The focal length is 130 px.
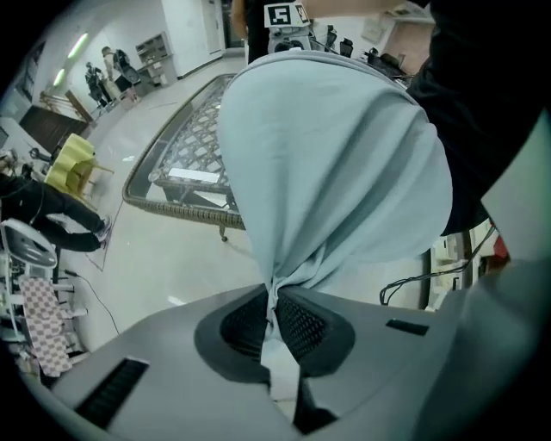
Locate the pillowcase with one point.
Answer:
(335, 155)

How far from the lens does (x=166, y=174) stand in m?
0.209

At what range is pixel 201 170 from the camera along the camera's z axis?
8.55 inches

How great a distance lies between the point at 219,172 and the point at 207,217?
0.090 m

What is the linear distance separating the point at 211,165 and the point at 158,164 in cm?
13.1

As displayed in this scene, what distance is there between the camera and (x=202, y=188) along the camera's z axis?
0.206 m

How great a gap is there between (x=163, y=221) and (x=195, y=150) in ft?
3.015

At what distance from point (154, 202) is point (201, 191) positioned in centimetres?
9.0

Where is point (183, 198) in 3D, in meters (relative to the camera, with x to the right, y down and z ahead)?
(-0.150, -0.038, 0.194)

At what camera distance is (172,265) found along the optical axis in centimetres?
73.8

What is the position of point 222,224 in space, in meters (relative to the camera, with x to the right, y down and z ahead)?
(-0.077, 0.006, 0.193)

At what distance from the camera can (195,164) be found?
220mm

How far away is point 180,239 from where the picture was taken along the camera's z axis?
0.789 metres

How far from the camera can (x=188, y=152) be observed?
0.231 metres

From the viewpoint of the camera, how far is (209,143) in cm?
24.0
